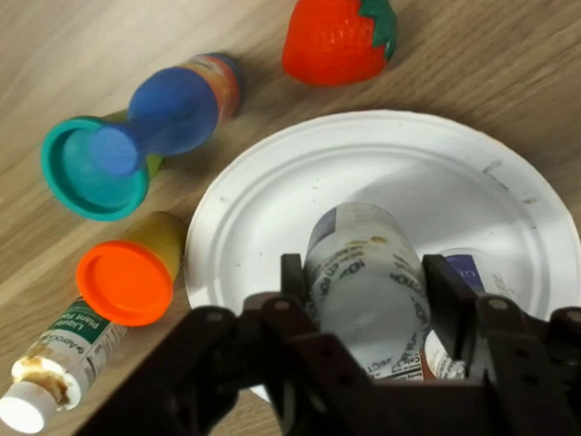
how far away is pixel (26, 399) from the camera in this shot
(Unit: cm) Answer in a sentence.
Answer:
Pixel (26, 399) lies at roughly 22.5 cm from the camera.
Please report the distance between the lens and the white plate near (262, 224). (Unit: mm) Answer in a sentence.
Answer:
The z-distance from the camera to the white plate near (262, 224) is 261 mm.
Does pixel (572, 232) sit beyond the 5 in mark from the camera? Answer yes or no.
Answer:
Yes.
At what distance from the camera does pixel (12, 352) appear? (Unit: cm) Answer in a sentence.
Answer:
The distance between the lens and pixel (12, 352) is 35.5 cm.
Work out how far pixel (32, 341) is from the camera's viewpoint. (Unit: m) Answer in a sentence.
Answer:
The depth of pixel (32, 341) is 0.345 m.
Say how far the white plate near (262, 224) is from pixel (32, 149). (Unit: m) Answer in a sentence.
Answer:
Measured point to point, the white plate near (262, 224) and pixel (32, 149) are 0.147 m apart.
